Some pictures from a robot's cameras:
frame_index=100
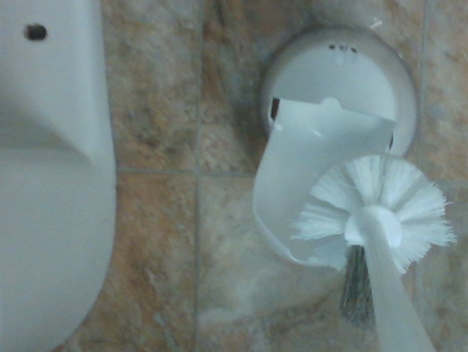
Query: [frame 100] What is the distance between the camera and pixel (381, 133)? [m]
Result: 0.607
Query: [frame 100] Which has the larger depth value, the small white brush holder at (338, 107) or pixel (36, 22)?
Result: pixel (36, 22)
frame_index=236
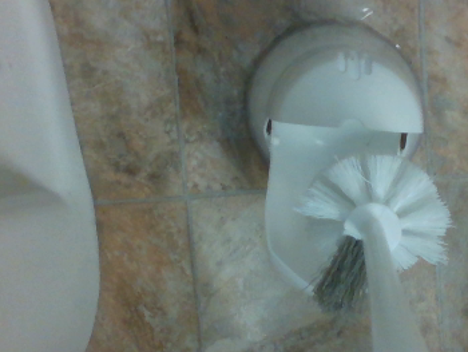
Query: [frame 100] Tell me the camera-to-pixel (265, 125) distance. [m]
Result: 0.696
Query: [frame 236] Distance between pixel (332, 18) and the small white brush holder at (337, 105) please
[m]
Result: 0.179
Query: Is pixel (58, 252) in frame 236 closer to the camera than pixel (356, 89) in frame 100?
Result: no
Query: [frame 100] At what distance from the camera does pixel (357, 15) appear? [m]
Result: 0.677
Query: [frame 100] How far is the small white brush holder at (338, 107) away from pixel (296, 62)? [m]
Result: 0.045
